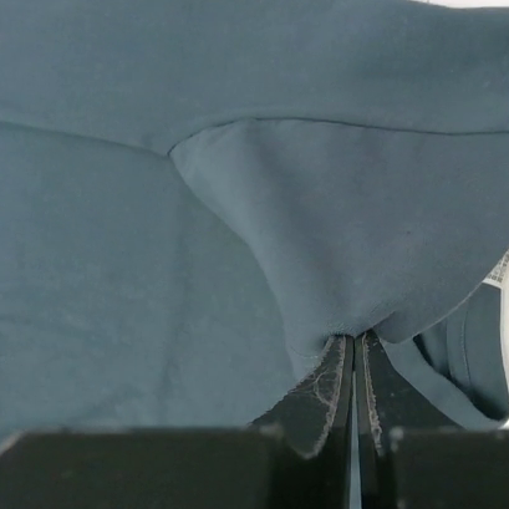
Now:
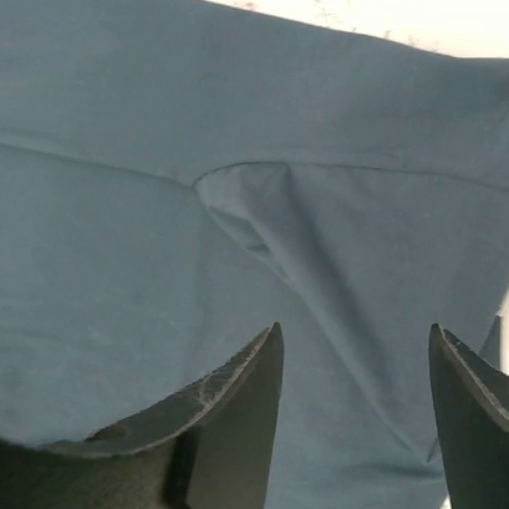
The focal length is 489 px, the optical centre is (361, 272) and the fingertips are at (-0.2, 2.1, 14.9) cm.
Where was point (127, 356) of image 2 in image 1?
[104, 339]
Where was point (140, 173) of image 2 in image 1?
[109, 142]
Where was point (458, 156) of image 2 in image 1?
[455, 114]
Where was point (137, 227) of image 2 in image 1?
[109, 200]
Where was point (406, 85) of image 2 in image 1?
[396, 38]
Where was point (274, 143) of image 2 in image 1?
[253, 105]
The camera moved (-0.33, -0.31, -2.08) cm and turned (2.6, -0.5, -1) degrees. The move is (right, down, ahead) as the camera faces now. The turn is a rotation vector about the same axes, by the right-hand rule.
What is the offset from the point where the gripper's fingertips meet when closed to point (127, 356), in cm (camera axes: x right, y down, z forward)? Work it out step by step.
Same point in image 1: (104, 339)
Lens distortion: small
With the camera's turn undone = (104, 339) rotated by (-2.6, 0.5, 1) degrees = (106, 357)
Disparity in x = 106 - 127 = -21 px
Pixels from centre = 106 - 361 = -255 px
Depth = (focal length * move right - pixels from centre * move ahead) / disparity = (489 * (-0.33) - (-255) * (-2.08)) / (-21) = (-161.37 - 530.4) / (-21) = -691.77 / (-21) = 32.9 cm
Right of the camera ≈ -15.9 cm
Down from the camera ≈ 5.7 cm
Offset = (right, down, depth) - fingertips = (-15.9, 5.7, 32.9) - (-0.2, 2.1, 14.9) = (-15.7, 3.6, 18.0) cm
Between the fingers? no
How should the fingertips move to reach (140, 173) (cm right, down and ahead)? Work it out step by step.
Same point in image 1: (109, 142)
Lens distortion: small
With the camera's turn undone = (109, 142) rotated by (-2.6, 0.5, 1) degrees = (119, 162)
Disparity in x = 119 - 140 = -21 px
Pixels from centre = 119 - 361 = -242 px
Depth = (focal length * move right - pixels from centre * move ahead) / disparity = (489 * (-0.33) - (-242) * (-2.08)) / (-21) = (-161.37 - 503.36) / (-21) = -664.73 / (-21) = 31.7 cm
Right of the camera ≈ -14.4 cm
Down from the camera ≈ -6.5 cm
Offset = (right, down, depth) - fingertips = (-14.4, -6.5, 31.7) - (-0.2, 2.1, 14.9) = (-14.2, -8.6, 16.8) cm
Between the fingers? no
